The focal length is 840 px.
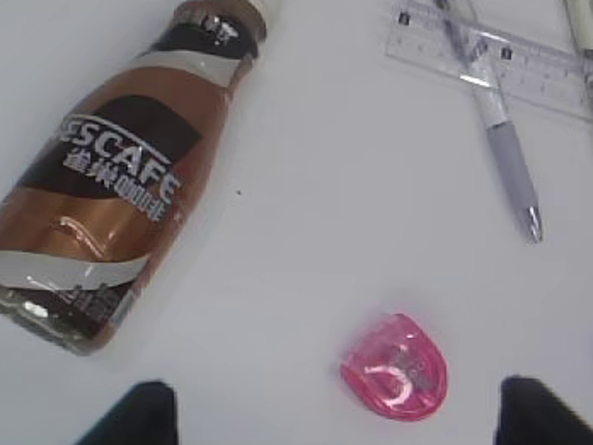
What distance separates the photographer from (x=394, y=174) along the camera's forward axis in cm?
36.9

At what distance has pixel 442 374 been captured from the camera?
341mm

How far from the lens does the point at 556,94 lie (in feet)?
1.260

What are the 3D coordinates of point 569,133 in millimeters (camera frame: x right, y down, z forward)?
(128, -41, 388)

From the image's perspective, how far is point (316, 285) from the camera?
1.163 ft

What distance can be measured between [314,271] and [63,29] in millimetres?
144

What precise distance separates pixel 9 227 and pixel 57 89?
0.086 meters

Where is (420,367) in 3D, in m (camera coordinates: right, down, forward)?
(0.050, 0.059, 0.341)

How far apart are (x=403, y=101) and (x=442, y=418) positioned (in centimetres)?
14.0

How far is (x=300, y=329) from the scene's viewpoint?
0.350m

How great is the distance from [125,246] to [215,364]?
0.256ft

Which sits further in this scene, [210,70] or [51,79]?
[51,79]

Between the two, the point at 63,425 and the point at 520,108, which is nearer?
the point at 63,425

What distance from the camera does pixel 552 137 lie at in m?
0.386

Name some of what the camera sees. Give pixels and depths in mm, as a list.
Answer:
- coffee bottle [126,171]: 288 mm
- pink sharpener [394,367]: 340 mm

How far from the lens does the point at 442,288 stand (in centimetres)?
36.5

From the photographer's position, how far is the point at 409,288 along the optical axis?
14.26 inches

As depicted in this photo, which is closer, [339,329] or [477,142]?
[339,329]
